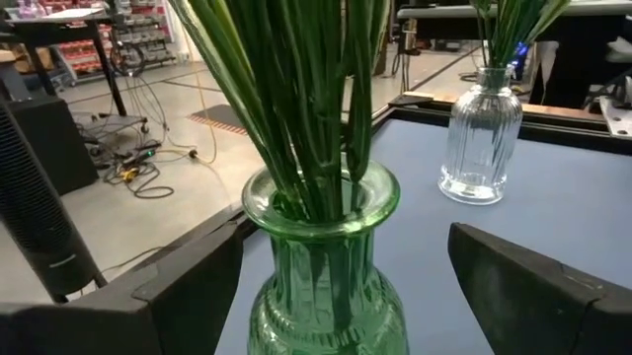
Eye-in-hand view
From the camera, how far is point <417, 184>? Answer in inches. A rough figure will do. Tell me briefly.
Its depth is about 14 inches.
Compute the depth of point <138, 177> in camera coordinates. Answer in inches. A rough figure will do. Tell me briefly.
86 inches or so.
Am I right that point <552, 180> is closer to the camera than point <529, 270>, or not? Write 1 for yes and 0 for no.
0
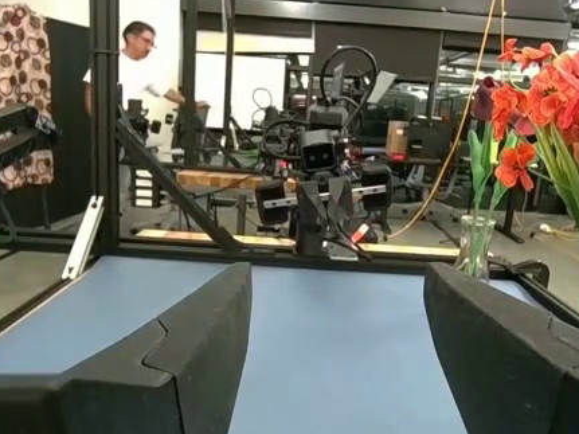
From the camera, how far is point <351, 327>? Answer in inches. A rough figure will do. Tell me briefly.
Its depth is about 22 inches.
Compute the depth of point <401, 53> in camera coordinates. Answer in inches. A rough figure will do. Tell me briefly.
170 inches or so.
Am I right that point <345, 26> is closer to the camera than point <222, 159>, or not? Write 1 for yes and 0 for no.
0
